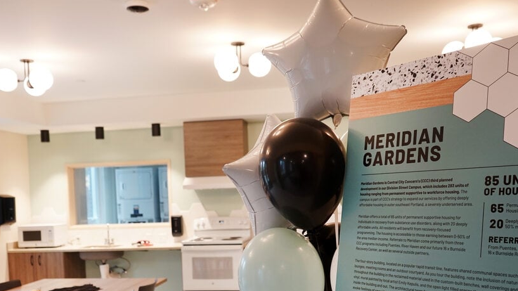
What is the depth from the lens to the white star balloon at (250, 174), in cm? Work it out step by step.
Edge pixels: (267, 115), (279, 227)
Actual size across the line of sight ≈ 34.1 cm
Size in the image = sqrt((279 - 267)^2 + (227 - 115)^2) = 113 px
Focal length ≈ 470 px
Distance from the camera = focal length * actual size / size in the image = 470 * 34.1 / 113 = 141.8 cm
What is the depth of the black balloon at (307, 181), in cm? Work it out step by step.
Edge pixels: (306, 117), (306, 231)
Actual size across the line of sight ≈ 28.7 cm
Size in the image = 231 - 117 = 114 px
Distance from the camera = focal length * actual size / size in the image = 470 * 28.7 / 114 = 118.3 cm
